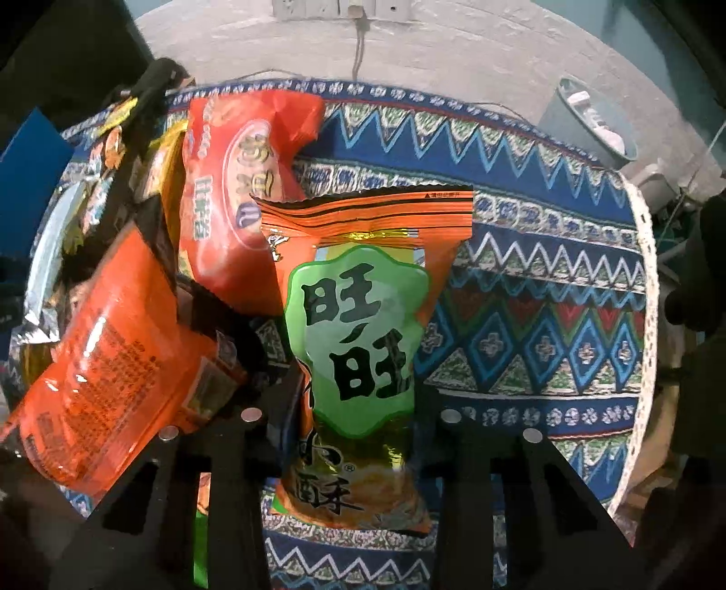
1. If you stretched a string from the spot at pixel (x=524, y=300) straight to the spot at pixel (x=346, y=272), how long would it be, in centimetres? Return JSON.
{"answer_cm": 12.1}
2. From where this photo was taken, how far away is the spot at pixel (x=383, y=385), in centimetres? Return JSON.
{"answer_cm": 7.6}
3. depth of the spot at pixel (x=167, y=238)
Answer in centimetres. Return JSON.
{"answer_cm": 8.1}
4. what is distance between the spot at pixel (x=383, y=385) and the spot at pixel (x=374, y=469)
Answer in centimetres. Return JSON.
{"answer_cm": 2.9}
5. Tell me the distance from the viewpoint to the spot at pixel (x=382, y=58). Answer in centimetres. Return JSON.
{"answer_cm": 53.4}
6. For my depth test, please say which of the spot at pixel (x=555, y=206) and the spot at pixel (x=374, y=469) is the farther object. Return JSON.
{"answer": "spot at pixel (x=555, y=206)"}
